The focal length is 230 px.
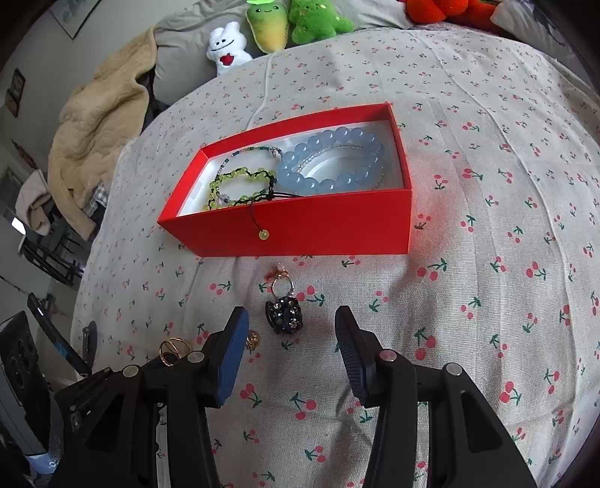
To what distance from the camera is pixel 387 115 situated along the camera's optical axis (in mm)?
135

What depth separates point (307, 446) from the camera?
0.093 m

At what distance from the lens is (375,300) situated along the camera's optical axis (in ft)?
0.423

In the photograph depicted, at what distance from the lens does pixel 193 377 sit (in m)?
0.066

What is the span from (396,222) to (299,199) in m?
0.052

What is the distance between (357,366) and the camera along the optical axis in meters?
0.076

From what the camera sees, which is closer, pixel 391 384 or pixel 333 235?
pixel 391 384

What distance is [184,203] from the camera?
183mm

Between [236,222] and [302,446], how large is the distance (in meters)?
0.140

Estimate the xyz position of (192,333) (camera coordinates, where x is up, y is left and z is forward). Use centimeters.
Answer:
(-6.5, 8.2, 16.6)

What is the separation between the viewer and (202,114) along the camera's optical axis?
38.0 cm

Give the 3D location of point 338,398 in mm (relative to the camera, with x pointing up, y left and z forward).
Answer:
(-78, -24, 106)

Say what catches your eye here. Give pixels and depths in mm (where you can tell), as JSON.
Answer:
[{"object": "beige blanket", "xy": [98, 127]}, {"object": "orange charm", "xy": [280, 282], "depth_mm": 160}, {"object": "red open box", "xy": [300, 225], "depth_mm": 129}, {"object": "green bead bracelet", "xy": [240, 185]}, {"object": "black beaded ring", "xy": [283, 314]}, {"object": "blue bead bracelet", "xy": [332, 160]}]

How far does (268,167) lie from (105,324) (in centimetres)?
29.7

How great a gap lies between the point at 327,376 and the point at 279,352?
0.113 feet

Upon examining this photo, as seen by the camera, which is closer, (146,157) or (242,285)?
(242,285)

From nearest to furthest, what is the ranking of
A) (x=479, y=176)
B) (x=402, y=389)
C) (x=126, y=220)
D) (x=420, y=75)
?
(x=402, y=389), (x=479, y=176), (x=420, y=75), (x=126, y=220)

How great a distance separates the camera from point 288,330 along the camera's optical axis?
0.137 meters
